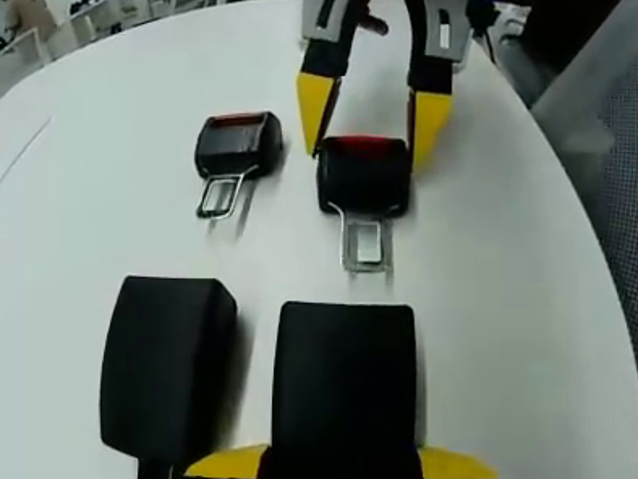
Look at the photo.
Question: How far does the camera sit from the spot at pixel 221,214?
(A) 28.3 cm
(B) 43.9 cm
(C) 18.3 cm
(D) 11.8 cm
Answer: C

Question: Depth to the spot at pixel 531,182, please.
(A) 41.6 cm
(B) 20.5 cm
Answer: B

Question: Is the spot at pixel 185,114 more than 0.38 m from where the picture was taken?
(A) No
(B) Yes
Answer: A

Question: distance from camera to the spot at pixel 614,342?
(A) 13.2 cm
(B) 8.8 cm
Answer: A

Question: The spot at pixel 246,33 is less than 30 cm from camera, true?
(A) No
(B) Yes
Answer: A

